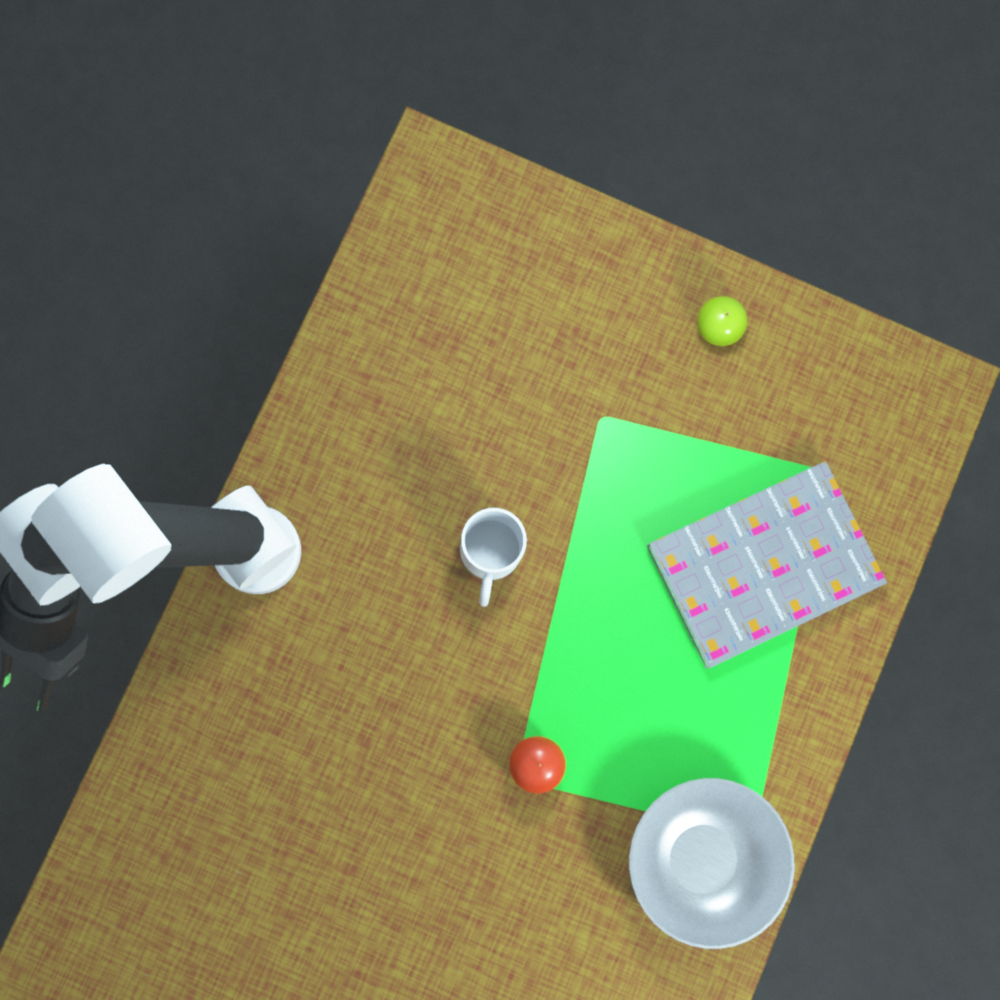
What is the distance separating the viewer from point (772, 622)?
1.81 meters

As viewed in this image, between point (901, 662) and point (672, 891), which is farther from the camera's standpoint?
point (901, 662)

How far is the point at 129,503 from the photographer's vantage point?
1.24m

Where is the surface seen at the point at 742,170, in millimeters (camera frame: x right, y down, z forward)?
(459, -624, 2898)

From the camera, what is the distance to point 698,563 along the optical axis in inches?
71.72

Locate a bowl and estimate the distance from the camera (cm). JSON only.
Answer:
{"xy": [711, 863], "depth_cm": 178.9}

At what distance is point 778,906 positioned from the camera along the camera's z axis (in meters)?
1.74

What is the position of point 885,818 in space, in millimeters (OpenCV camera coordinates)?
(686, 567, 2725)

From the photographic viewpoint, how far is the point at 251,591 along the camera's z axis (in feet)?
5.86

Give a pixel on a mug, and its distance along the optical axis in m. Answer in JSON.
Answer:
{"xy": [492, 546], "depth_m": 1.835}

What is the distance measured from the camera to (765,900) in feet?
5.76

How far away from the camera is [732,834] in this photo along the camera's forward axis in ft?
5.89

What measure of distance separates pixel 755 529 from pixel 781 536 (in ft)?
0.11

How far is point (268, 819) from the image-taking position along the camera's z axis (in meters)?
1.78

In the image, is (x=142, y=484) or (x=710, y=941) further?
(x=142, y=484)

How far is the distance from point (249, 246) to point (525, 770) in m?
1.42

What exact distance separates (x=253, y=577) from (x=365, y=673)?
209 millimetres

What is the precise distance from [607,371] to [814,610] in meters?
0.38

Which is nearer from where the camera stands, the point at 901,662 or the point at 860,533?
the point at 860,533
